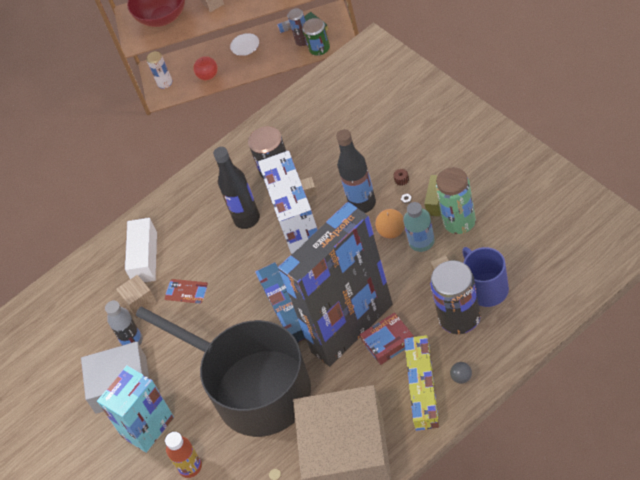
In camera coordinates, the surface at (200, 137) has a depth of 4.39 metres.
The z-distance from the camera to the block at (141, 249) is 2.88 metres.
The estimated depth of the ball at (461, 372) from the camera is 2.57 metres.
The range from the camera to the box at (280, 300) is 2.75 metres.
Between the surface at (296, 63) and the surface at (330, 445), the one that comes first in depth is the surface at (330, 445).
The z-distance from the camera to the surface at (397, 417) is 2.59 metres.
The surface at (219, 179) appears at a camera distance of 2.82 metres.
